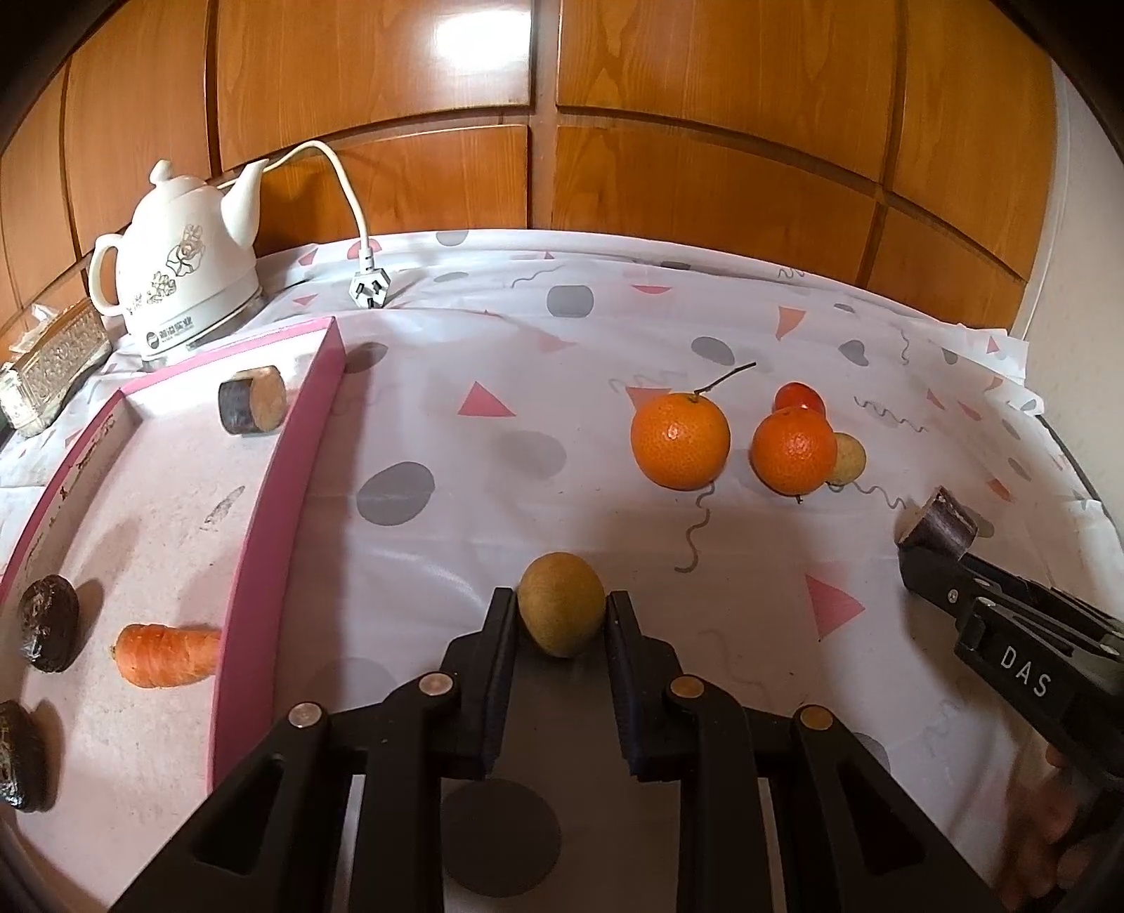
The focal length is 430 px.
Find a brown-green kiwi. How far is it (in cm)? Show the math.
Position in the image: (560, 613)
Endpoints: (539, 558), (585, 650)
Size in pixels = √((585 − 539)² + (650 − 558)²) = 103 px
Physical size ≈ 2.7 cm
Depth = focal length × physical size ÷ size in pixels = 430 × 2.7 ÷ 103 = 11.3 cm
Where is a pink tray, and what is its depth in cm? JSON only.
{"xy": [282, 534], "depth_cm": 11.8}
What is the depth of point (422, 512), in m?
0.145
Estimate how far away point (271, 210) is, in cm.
31.9
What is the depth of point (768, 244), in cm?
36.4
